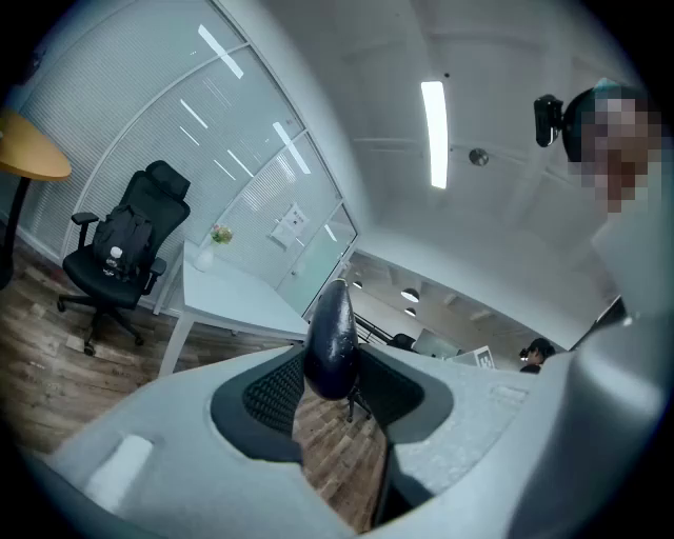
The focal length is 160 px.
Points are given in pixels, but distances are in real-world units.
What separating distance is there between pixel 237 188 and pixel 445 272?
116.63 inches

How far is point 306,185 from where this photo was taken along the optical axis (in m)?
1.80

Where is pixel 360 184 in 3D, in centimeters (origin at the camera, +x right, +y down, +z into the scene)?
(43.2, -140.2, 249.5)

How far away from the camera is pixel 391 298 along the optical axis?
5933 mm

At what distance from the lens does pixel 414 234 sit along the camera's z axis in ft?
9.07

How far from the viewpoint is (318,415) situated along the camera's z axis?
125.1 cm

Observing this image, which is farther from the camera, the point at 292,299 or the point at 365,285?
the point at 365,285

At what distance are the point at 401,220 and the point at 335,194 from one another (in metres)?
1.55

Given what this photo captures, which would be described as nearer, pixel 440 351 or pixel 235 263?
pixel 235 263

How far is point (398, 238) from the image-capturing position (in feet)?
9.36

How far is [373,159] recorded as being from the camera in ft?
8.09

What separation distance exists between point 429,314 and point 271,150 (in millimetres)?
7053

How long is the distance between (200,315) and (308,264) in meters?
1.88

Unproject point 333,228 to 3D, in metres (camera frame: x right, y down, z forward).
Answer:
(-0.029, -0.614, 2.487)

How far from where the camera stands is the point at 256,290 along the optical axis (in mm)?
1292

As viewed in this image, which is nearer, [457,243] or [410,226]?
[457,243]

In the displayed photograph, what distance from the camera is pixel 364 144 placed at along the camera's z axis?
217.3cm

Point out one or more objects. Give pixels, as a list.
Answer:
- eggplant (330,336)
